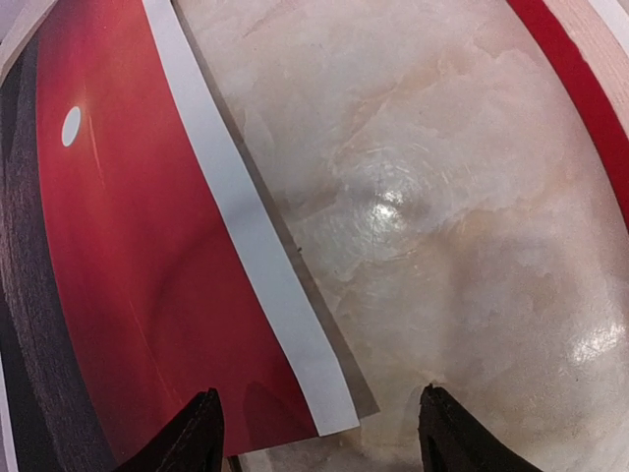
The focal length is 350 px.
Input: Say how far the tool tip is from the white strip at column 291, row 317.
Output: Approximately 30 mm.
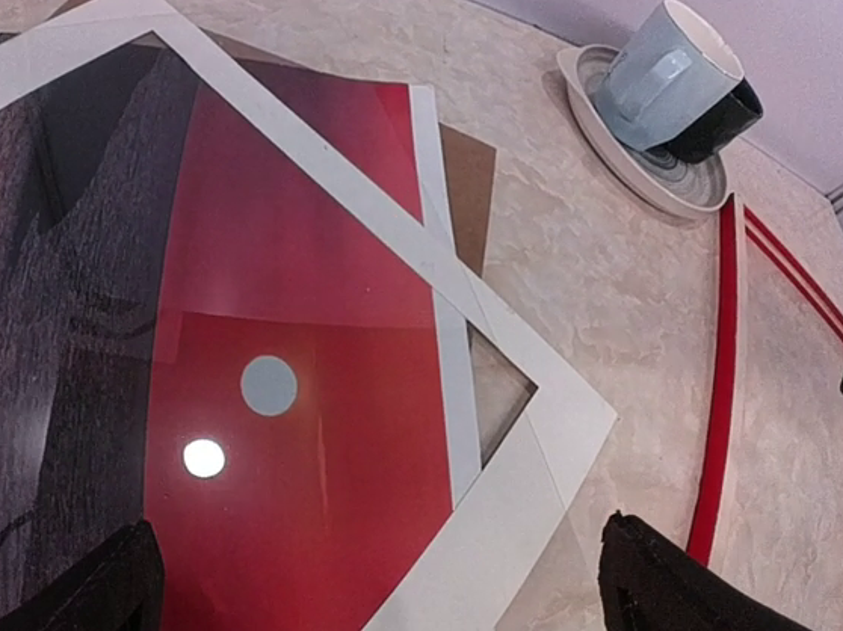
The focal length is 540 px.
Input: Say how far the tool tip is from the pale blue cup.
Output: Approximately 341 mm.
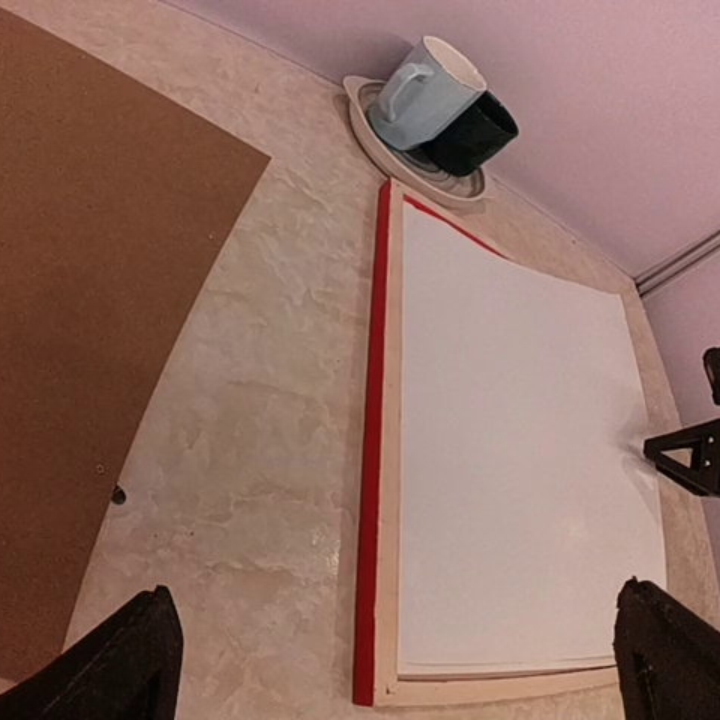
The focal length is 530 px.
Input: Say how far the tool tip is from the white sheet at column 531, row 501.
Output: Approximately 343 mm.
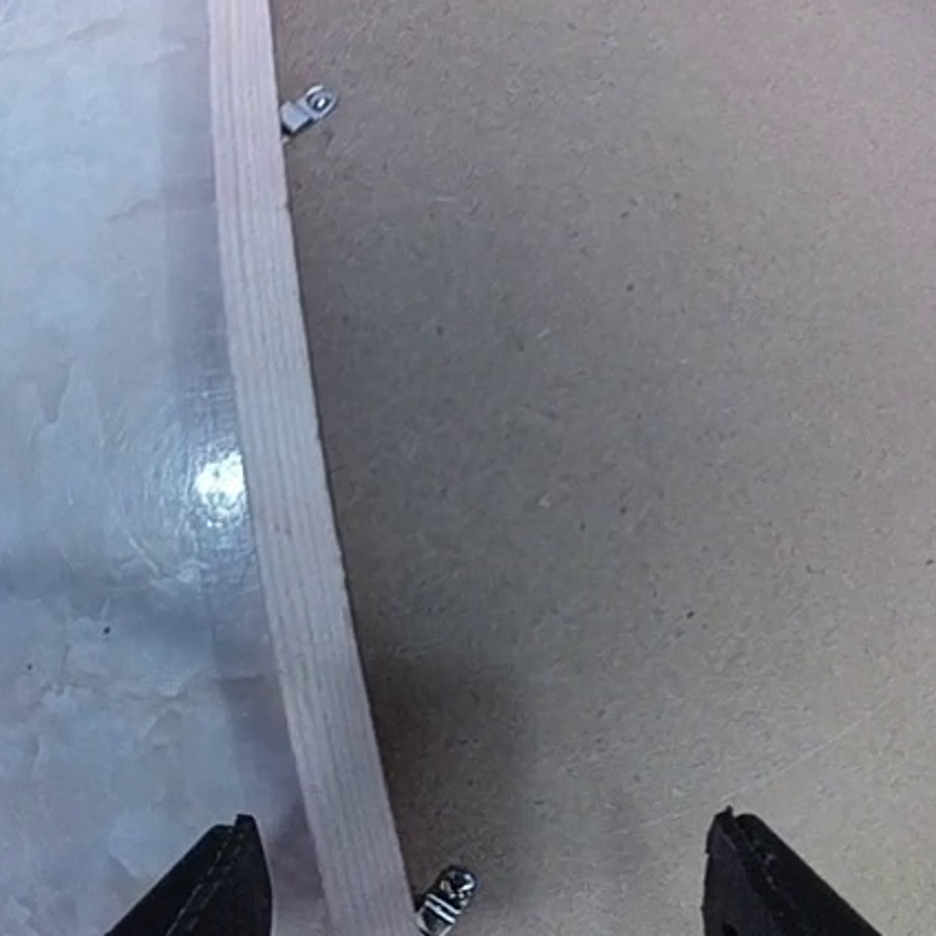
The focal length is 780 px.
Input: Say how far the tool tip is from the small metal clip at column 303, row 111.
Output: Approximately 159 mm.
